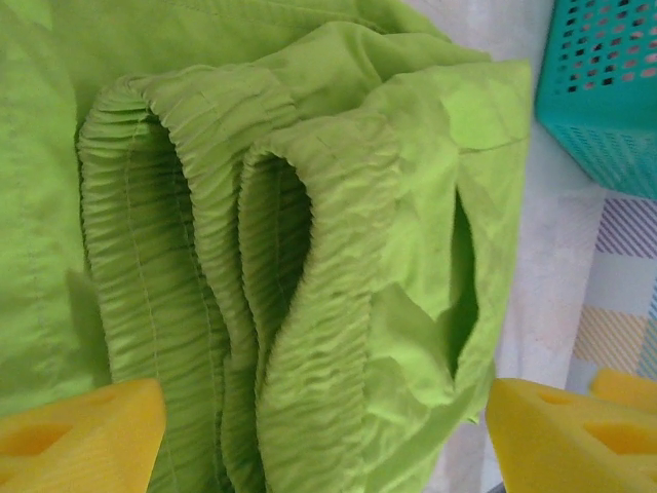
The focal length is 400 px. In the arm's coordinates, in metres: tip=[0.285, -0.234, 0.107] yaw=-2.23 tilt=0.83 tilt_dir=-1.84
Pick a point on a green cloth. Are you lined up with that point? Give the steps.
Green cloth: pixel (302, 210)
Spot straight below the gripper: (183, 326)
Offset right in the picture ≈ 0.026 m
Offset up in the picture ≈ 0.040 m
Picture right, in the arm's axes = (cos(yaw), sin(yaw)) = (cos(-2.23), sin(-2.23)) = (-0.612, -0.790)
Picture up, in the arm's axes = (-sin(yaw), cos(yaw)) = (0.790, -0.612)
Move = offset right × picture right + offset up × picture up = 0.026 × (-0.612, -0.790) + 0.040 × (0.790, -0.612) = (0.016, -0.045) m
Goal = tip + move = (0.285, -0.234) + (0.016, -0.045) = (0.301, -0.279) m
Length of the move = √(0.016² + (-0.045)²) = 0.048 m
Lined up (within 0.02 m)? 0.048 ≥ 0.02, so no
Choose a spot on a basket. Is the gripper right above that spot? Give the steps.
Basket: pixel (596, 100)
Spot straight below the gripper: (183, 326)
Offset right in the picture ≈ 0.333 m
Offset up in the picture ≈ 0.110 m
Picture right, in the arm's axes = (cos(yaw), sin(yaw)) = (cos(-2.23), sin(-2.23)) = (-0.612, -0.790)
Picture up, in the arm's axes = (-sin(yaw), cos(yaw)) = (0.790, -0.612)
Move = offset right × picture right + offset up × picture up = 0.333 × (-0.612, -0.790) + 0.110 × (0.790, -0.612) = (-0.117, -0.330) m
Goal = tip + move = (0.285, -0.234) + (-0.117, -0.330) = (0.168, -0.564) m
Length of the move = √((-0.117)² + (-0.330)²) = 0.350 m
Lined up (within 0.02 m)? 0.350 ≥ 0.02, so no
